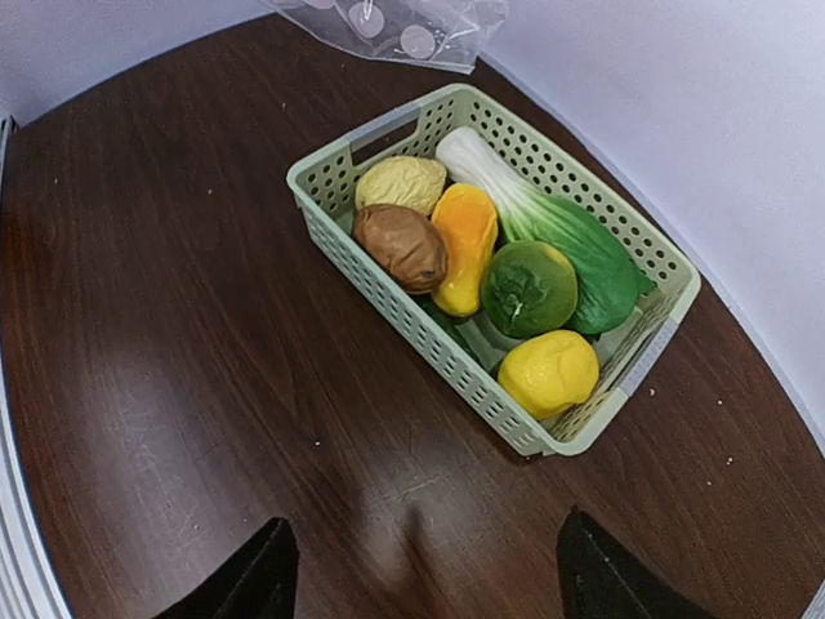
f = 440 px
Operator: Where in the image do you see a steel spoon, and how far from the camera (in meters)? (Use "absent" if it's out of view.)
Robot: absent
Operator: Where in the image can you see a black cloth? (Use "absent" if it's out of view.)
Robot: absent
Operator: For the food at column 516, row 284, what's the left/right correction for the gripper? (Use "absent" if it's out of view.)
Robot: Right by 0.066 metres.
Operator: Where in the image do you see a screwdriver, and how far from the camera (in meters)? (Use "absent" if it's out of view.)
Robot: absent
